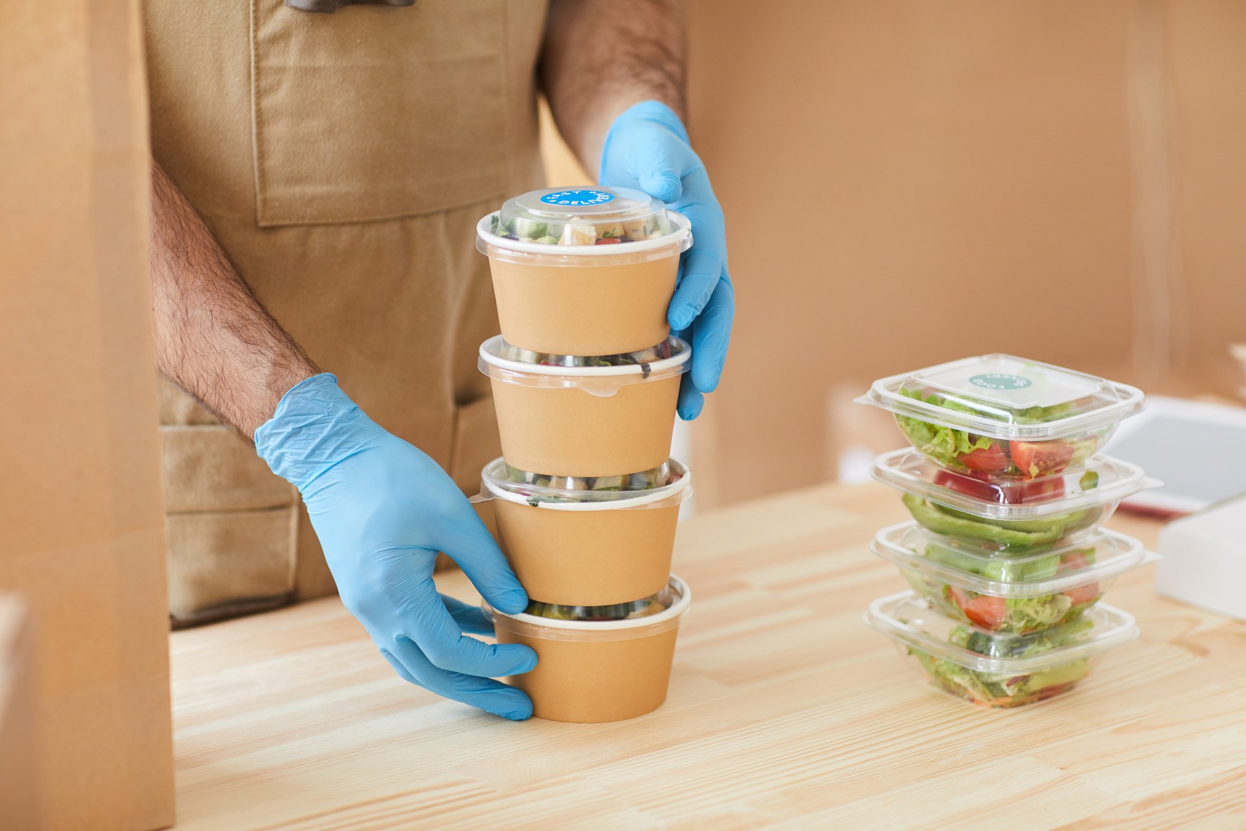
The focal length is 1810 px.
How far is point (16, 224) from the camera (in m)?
0.825
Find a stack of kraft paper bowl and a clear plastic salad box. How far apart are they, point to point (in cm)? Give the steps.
Stack of kraft paper bowl: at (588, 445), depth ≈ 95.7 cm
Clear plastic salad box: at (1009, 577), depth ≈ 97.8 cm
Gap across the image ≈ 23.8 cm
Depth gap = 97.8 - 95.7 = 2.1 cm
Distance = sqrt(gap across the image^2 + depth gap^2) = sqrt(23.8^2 + 2.1^2) = 23.9 cm
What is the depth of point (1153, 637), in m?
1.098
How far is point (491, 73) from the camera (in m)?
1.236
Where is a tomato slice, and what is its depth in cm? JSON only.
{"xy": [1000, 488], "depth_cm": 97.5}
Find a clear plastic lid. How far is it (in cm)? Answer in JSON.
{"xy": [1007, 399], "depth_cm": 97.6}
